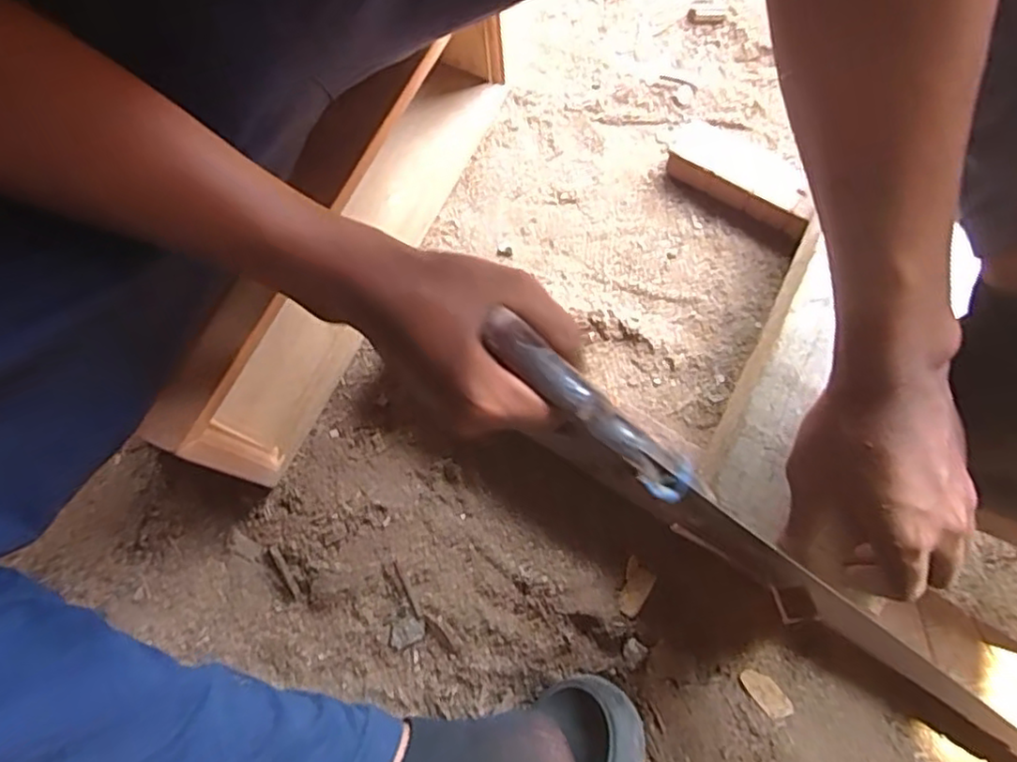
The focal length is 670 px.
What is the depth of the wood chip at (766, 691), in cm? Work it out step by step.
Edges: (745, 669), (786, 717)
True size ~ 4.3 cm
Size in pixels = sqrt((786 - 745)**2 + (717 - 669)**2) = 63 px
Distance = focal length * true size / size in pixels = 670 * 4.3 / 63 = 45.7 cm
